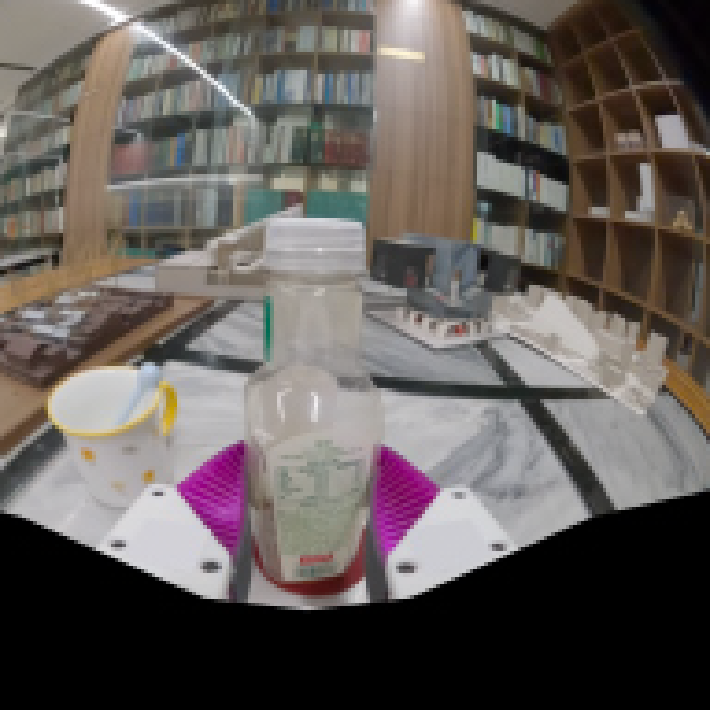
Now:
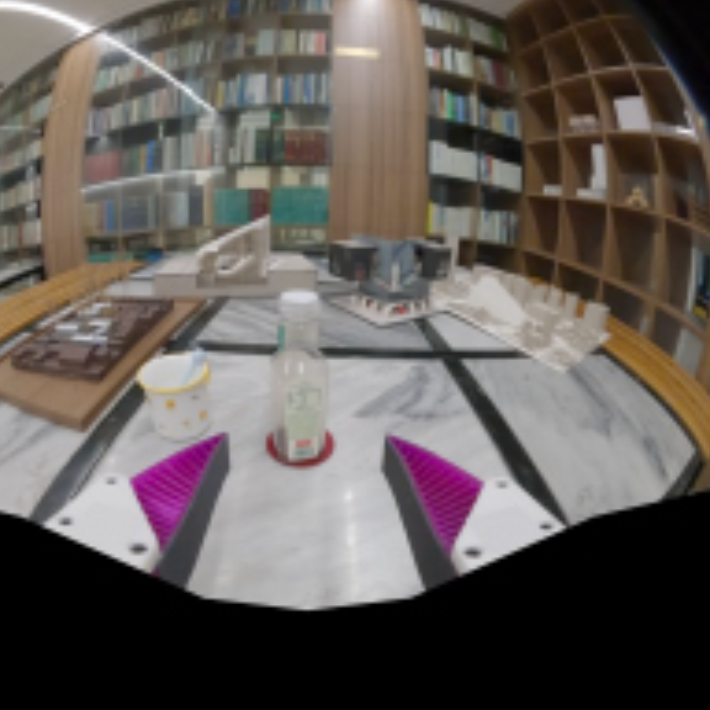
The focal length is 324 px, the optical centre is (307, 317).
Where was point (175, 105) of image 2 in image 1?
[209, 99]
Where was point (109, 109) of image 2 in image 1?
[141, 98]
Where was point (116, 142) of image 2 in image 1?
[146, 134]
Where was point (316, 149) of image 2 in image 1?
[357, 152]
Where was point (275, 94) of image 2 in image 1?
[315, 92]
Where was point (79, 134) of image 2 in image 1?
[108, 124]
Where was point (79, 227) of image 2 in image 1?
[102, 219]
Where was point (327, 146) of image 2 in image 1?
[369, 149]
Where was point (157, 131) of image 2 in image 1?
[189, 123]
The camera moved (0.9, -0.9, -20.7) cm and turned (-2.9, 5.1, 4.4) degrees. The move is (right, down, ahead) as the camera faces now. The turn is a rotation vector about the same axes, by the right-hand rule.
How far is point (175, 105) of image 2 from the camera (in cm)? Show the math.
In image 1: (209, 99)
Lens distortion: too large to triangulate
Estimated depth ~ 205.6 cm
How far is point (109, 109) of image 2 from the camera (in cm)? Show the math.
In image 1: (141, 98)
Lens distortion: too large to triangulate
Estimated depth ~ 201.9 cm
